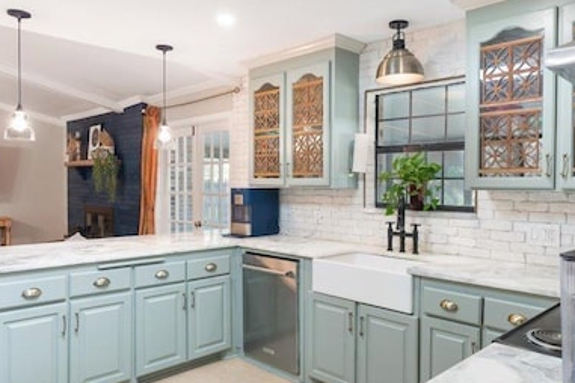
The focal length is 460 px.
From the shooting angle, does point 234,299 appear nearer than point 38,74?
Yes

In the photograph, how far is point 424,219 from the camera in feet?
10.8

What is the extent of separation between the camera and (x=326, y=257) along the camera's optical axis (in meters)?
3.17

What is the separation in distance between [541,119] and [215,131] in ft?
12.4

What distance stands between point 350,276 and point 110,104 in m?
5.09

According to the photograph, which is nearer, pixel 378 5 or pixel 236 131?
pixel 378 5

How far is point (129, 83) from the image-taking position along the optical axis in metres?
5.84

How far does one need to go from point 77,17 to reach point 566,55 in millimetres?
3145

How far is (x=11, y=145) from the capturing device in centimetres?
794

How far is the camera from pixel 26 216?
26.5ft

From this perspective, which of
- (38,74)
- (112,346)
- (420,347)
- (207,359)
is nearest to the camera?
(420,347)

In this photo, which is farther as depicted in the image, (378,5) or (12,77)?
(12,77)

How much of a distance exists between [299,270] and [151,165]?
3.66 meters

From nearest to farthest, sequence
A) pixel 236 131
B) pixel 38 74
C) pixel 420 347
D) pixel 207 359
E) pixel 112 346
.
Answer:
pixel 420 347
pixel 112 346
pixel 207 359
pixel 236 131
pixel 38 74

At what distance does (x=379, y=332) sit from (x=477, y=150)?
4.04ft

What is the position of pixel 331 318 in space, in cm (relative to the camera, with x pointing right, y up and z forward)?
(30, -84, 304)

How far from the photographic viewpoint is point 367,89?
365 centimetres

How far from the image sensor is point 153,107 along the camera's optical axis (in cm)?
629

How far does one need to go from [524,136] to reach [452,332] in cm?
113

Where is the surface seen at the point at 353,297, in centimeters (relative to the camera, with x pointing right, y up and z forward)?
(42, -67, 288)

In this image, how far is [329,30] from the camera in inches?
133

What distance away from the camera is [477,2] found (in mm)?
2642

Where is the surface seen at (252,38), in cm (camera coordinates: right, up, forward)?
(-26, 118, 358)
